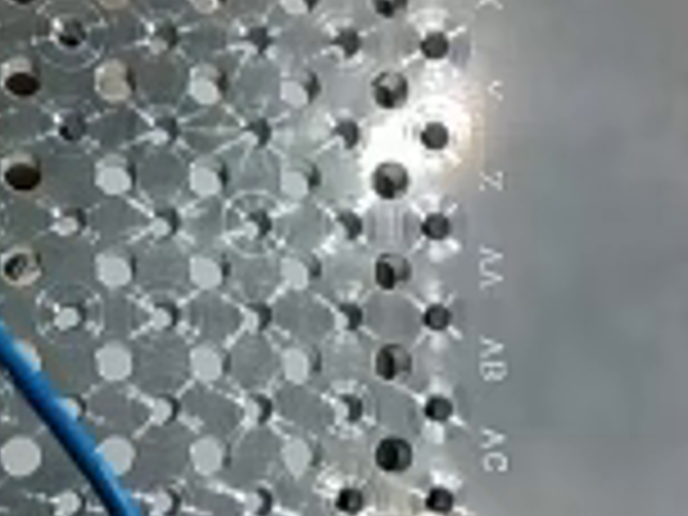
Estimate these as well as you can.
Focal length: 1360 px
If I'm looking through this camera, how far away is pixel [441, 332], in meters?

0.302

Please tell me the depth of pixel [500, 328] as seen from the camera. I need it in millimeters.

305

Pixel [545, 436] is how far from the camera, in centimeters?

30.4

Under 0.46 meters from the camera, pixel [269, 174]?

yes

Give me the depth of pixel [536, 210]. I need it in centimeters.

31.2

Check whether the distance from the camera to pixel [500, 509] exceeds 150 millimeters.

yes

